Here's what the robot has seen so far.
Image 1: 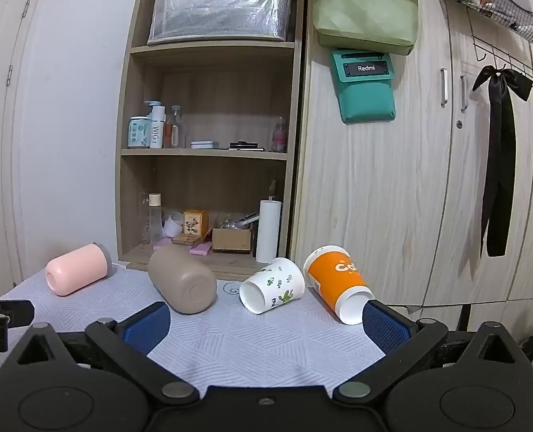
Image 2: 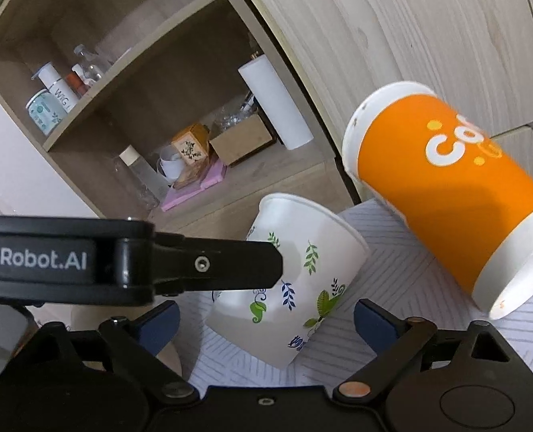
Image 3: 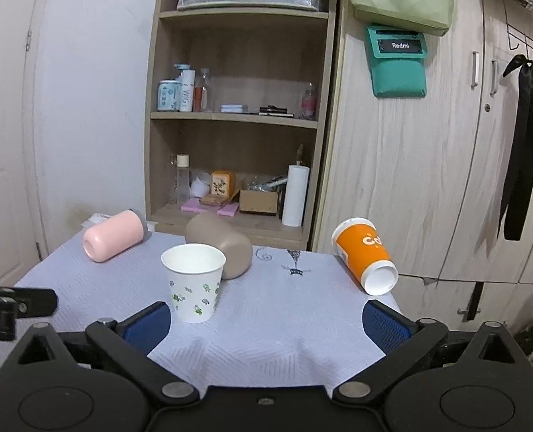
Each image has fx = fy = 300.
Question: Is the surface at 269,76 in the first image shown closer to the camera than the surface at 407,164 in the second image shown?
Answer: no

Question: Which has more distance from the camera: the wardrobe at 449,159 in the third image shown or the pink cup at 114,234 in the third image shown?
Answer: the wardrobe

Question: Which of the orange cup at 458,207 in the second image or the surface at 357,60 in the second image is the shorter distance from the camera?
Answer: the orange cup at 458,207 in the second image

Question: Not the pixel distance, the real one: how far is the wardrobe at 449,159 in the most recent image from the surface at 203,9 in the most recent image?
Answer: 28.9 in

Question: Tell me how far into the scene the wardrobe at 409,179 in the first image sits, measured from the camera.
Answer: 25.8 in

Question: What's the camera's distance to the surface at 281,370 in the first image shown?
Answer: 11.3 in

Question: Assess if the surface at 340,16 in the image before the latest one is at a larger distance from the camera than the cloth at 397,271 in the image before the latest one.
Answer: yes

